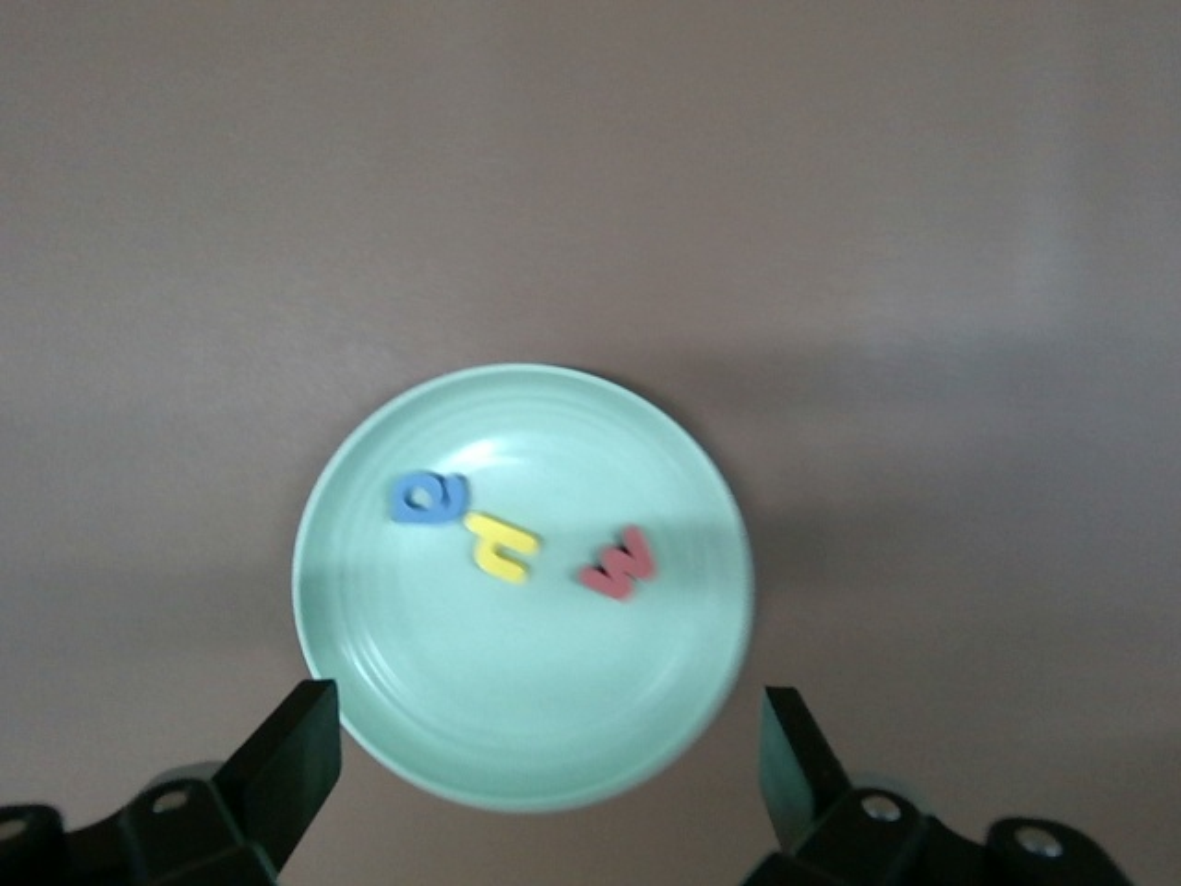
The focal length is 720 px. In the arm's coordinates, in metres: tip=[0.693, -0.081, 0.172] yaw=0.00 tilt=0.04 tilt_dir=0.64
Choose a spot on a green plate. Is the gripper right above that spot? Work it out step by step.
Green plate: at (539, 693)
Where the gripper would land: (562, 562)
Offset right in the image ≈ -0.012 m
Offset up in the image ≈ -0.063 m
Image right, in the arm's axes = (cos(yaw), sin(yaw)) = (cos(0.00), sin(0.00)) = (1.000, 0.000)
Image up, in the arm's axes = (-sin(yaw), cos(yaw)) = (0.000, 1.000)
Move = offset right × image right + offset up × image up = -0.012 × (1.000, 0.000) + (-0.063) × (0.000, 1.000) = (-0.012, -0.063) m
Target = tip + move = (0.693, -0.081) + (-0.012, -0.063) = (0.681, -0.144) m
Distance to move = √((-0.012)² + (-0.063)²) = 0.064 m
Lined up (within 0.02 m)? 0.064 ≥ 0.02, so no
